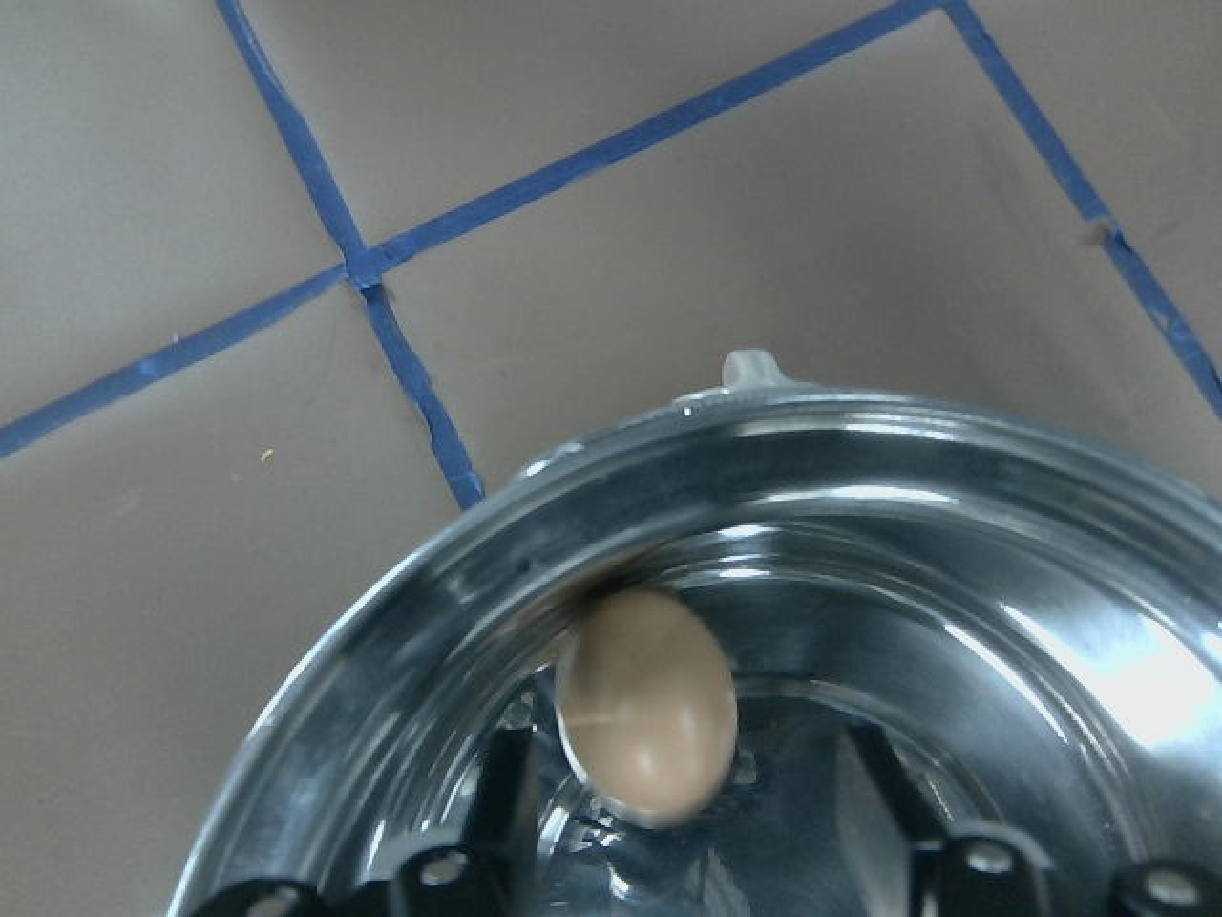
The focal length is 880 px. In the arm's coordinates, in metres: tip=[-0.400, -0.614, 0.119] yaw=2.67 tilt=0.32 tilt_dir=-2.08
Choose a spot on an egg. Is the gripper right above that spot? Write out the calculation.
Egg: pixel (646, 707)
Going straight down, the gripper lands at: (669, 753)
Offset right in the picture ≈ -0.005 m
Offset up in the picture ≈ 0.010 m
Picture right, in the arm's axes = (cos(yaw), sin(yaw)) = (cos(2.67), sin(2.67)) = (-0.891, 0.454)
Picture up, in the arm's axes = (-sin(yaw), cos(yaw)) = (-0.454, -0.891)
Move = offset right × picture right + offset up × picture up = -0.005 × (-0.891, 0.454) + 0.010 × (-0.454, -0.891) = (0.000, -0.011) m
New position = tip + move = (-0.400, -0.614) + (0.000, -0.011) = (-0.400, -0.625) m
Length of the move = √(0.000² + (-0.011)²) = 0.011 m
Lined up (within 0.02 m)? 0.011 < 0.02, so yes
